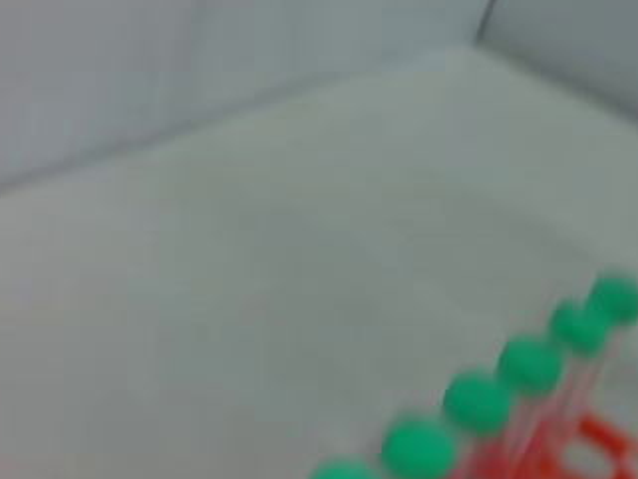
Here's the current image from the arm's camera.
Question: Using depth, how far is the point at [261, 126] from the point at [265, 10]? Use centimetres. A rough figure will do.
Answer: Best guess: 7 centimetres.

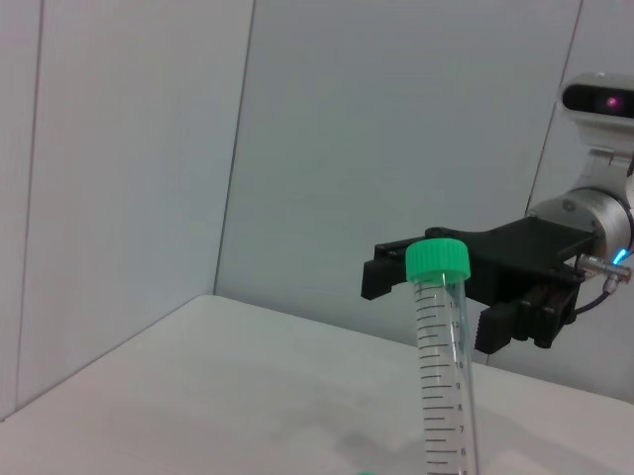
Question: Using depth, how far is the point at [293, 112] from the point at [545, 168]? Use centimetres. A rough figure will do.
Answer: Best guess: 32 centimetres.

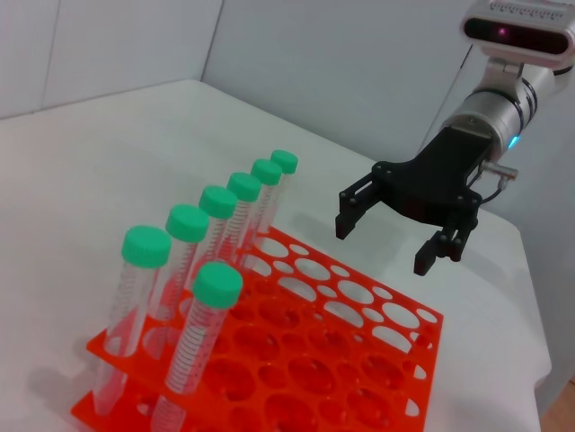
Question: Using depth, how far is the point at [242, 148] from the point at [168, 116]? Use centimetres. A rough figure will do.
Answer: Best guess: 11 centimetres.

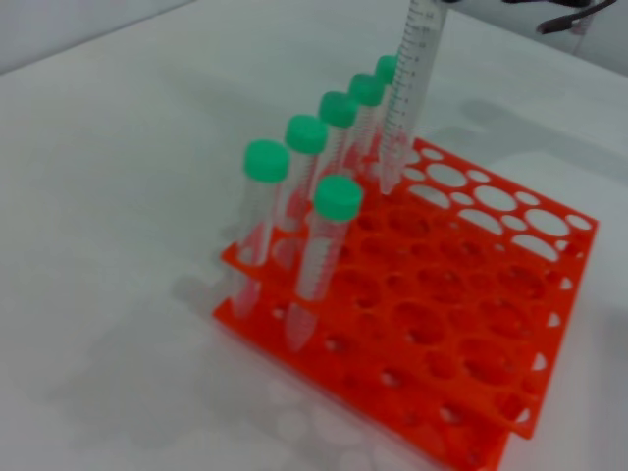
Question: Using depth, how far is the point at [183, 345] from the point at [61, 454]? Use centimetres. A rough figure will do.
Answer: Best guess: 8 centimetres.

